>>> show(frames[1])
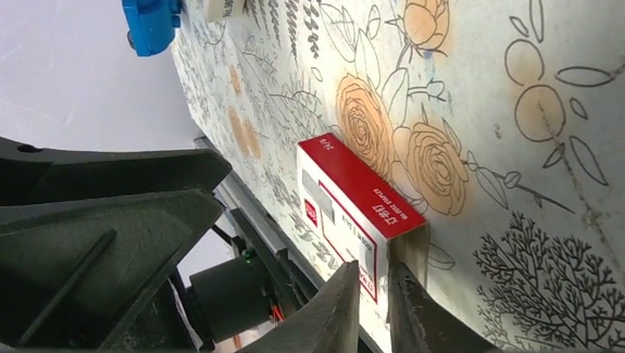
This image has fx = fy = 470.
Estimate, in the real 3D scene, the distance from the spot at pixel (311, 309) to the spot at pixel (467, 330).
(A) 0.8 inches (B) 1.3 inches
B

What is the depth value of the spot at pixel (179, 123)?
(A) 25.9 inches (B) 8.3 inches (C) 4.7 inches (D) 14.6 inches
A

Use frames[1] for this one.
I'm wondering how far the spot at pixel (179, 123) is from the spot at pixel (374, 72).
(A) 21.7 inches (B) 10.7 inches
A

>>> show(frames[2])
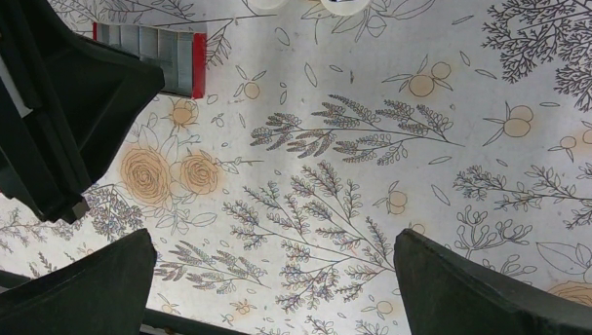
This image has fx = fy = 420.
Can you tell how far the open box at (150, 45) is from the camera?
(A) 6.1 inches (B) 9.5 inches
B

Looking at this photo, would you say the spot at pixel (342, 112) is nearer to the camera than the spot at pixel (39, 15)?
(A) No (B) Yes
A

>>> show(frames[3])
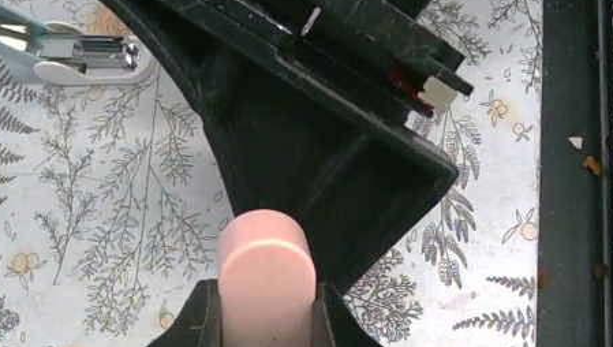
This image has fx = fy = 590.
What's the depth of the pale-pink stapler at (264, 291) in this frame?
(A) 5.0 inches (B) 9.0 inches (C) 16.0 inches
A

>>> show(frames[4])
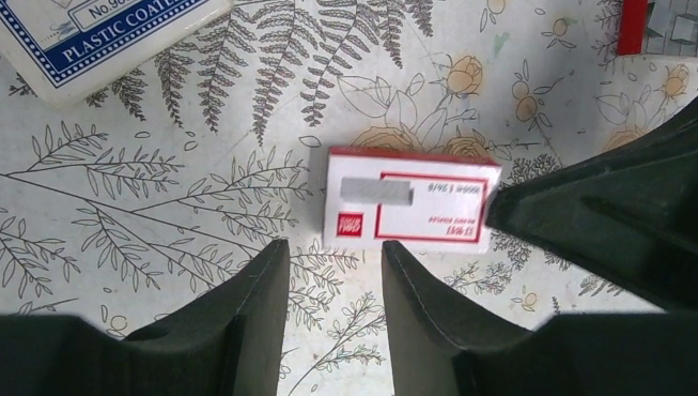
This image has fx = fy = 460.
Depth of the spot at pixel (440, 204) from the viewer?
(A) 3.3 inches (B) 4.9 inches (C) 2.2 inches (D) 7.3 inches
D

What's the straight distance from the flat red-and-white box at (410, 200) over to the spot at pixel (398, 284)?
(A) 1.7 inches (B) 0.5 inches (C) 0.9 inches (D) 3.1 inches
D

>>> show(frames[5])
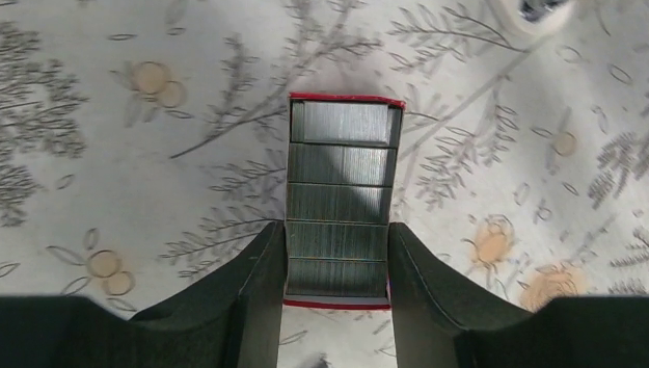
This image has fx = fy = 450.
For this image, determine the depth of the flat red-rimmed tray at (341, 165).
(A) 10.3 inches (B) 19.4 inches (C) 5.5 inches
C

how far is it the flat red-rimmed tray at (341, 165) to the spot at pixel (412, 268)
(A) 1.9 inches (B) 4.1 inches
A

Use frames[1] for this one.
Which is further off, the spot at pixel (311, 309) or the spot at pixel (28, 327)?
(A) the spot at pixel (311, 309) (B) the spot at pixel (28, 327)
B

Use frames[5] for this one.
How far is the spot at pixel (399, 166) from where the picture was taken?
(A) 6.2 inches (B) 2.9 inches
A

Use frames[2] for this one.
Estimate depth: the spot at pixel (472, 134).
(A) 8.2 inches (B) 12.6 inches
A

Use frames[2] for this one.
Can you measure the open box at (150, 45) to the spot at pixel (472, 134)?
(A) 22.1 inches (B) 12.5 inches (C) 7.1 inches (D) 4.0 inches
C

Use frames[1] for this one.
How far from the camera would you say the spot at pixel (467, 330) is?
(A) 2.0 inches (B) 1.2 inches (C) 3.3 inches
C

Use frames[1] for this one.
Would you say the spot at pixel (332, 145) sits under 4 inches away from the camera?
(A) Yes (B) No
B

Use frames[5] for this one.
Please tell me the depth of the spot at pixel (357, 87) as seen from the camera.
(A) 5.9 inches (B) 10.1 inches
A

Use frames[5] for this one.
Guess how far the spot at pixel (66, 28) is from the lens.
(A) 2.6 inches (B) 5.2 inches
B

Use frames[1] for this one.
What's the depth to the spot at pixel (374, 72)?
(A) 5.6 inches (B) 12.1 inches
A

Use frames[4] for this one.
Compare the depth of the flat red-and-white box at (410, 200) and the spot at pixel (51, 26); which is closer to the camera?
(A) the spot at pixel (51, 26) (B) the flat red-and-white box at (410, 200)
A

